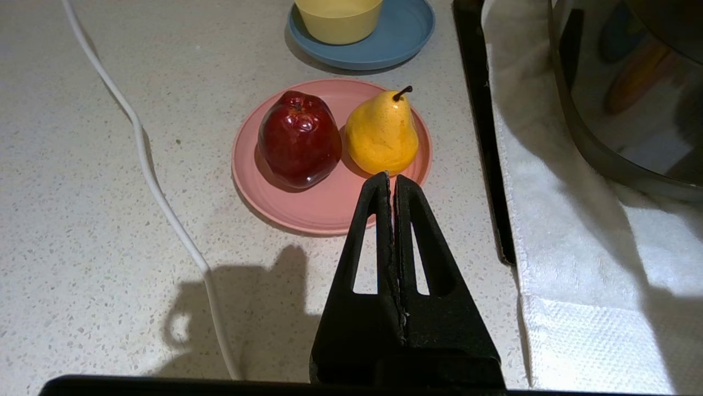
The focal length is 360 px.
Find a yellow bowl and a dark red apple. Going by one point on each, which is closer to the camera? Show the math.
Yellow bowl: at (340, 21), depth ~ 43.2 cm
Dark red apple: at (299, 132), depth ~ 27.8 cm
Depths: 27.8 < 43.2
Closer to the camera: dark red apple
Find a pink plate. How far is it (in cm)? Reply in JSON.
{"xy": [313, 210], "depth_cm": 32.3}
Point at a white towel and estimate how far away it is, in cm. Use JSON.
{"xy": [608, 245], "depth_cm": 31.3}
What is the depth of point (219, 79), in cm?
42.3
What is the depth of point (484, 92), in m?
0.43
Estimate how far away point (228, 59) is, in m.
0.44
